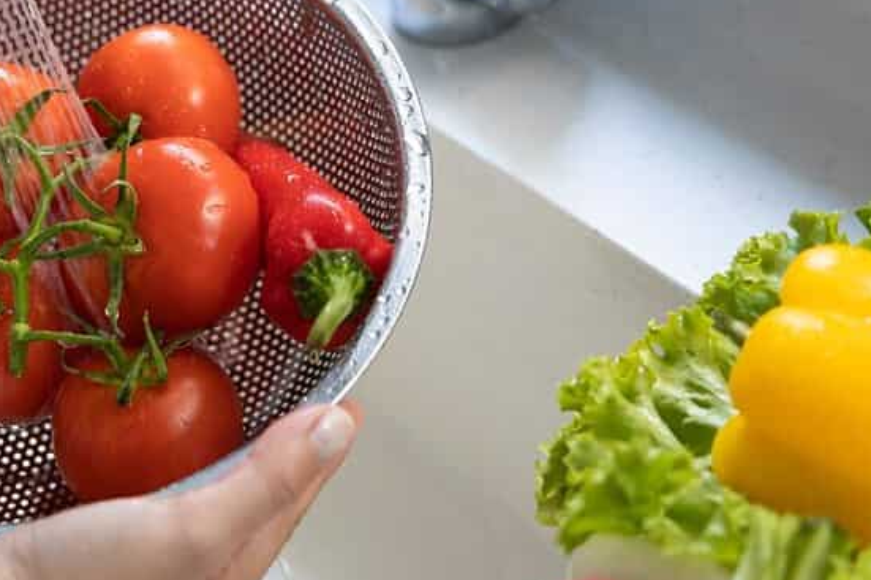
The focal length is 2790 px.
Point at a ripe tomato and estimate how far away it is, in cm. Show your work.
Location: (180, 236)
Edges: (163, 331), (199, 141)
Size in the image = √((199 - 163)² + (331 - 141)²) = 193 px
Real size ≈ 6.0 cm
Depth = focal length · real size / size in the image = 2790 · 6.0 / 193 = 86.7 cm
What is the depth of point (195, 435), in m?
0.84
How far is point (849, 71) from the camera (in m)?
0.96
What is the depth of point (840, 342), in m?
0.70
